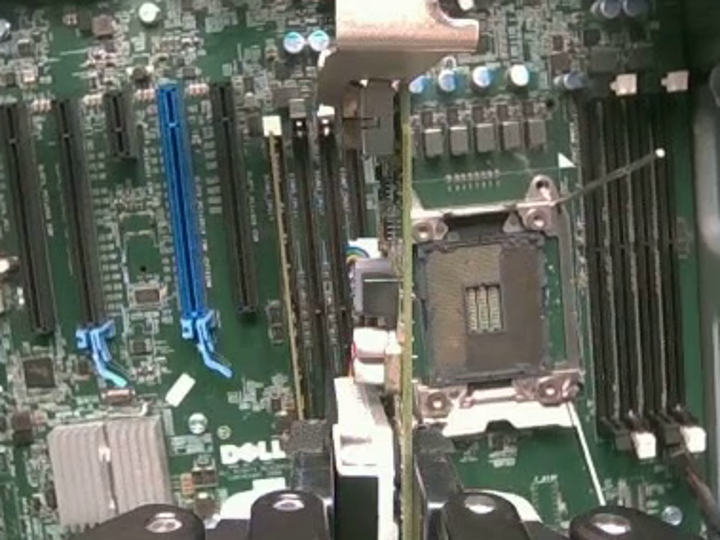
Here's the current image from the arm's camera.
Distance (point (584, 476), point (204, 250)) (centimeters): 18
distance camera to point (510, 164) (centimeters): 30
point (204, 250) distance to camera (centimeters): 30
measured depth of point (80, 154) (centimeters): 28
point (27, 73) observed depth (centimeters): 28
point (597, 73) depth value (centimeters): 30
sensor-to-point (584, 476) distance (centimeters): 32
